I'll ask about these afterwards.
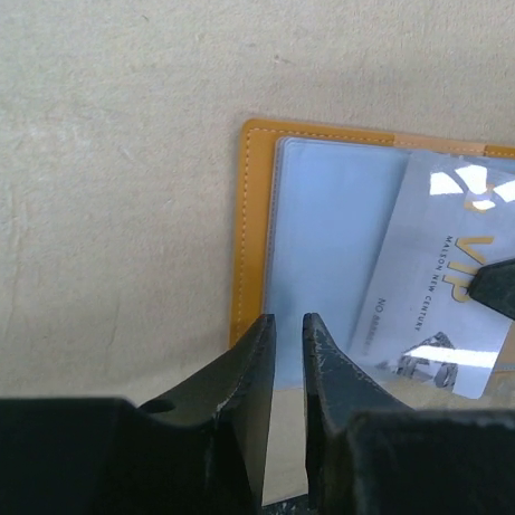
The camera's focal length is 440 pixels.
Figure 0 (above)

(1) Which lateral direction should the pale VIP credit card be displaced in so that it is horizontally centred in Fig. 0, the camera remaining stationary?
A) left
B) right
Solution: A
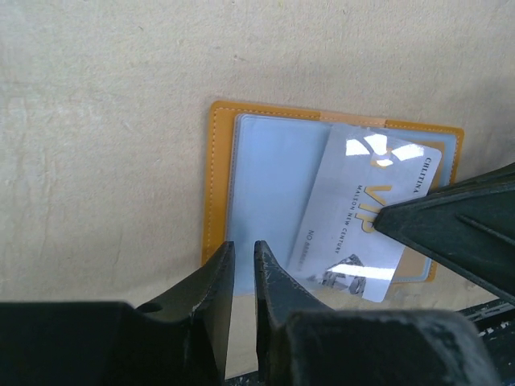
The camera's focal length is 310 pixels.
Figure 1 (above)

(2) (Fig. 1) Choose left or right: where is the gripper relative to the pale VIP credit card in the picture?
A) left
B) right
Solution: A
